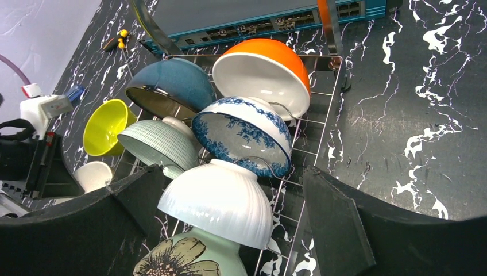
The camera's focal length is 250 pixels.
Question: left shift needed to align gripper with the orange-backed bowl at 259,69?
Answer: no

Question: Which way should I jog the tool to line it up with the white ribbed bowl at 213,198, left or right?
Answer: left

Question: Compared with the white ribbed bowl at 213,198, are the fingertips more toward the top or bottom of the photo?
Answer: top

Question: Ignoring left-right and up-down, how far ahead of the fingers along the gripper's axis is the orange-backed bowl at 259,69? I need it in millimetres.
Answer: 145 millimetres

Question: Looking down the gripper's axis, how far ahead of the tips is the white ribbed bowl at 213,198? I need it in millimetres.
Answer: 19 millimetres

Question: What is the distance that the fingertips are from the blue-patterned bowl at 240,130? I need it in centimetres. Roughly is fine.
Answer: 17 centimetres

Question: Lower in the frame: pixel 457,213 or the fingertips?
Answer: pixel 457,213

